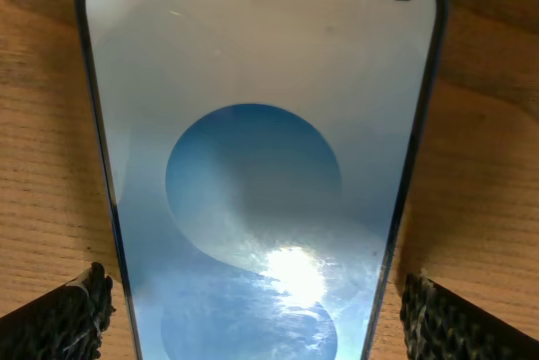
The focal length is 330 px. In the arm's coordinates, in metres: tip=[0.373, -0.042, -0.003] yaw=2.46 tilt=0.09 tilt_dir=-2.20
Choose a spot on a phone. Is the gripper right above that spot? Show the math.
Phone: at (260, 94)
Spot straight below the gripper: (255, 295)
Offset right in the picture ~ 0.001 m
Offset up in the picture ~ 0.057 m
Picture right, in the arm's axes = (cos(yaw), sin(yaw)) = (cos(2.46), sin(2.46)) = (-0.777, 0.630)
Picture up, in the arm's axes = (-sin(yaw), cos(yaw)) = (-0.630, -0.777)
Move = offset right * picture right + offset up * picture up = 0.001 * (-0.777, 0.630) + 0.057 * (-0.630, -0.777) = (-0.037, -0.044) m
New position = tip + move = (0.373, -0.042) + (-0.037, -0.044) = (0.336, -0.086) m
Length of the move = sqrt((-0.037)**2 + (-0.044)**2) = 0.057 m
Lined up (within 0.02 m)? 0.057 >= 0.02, so no
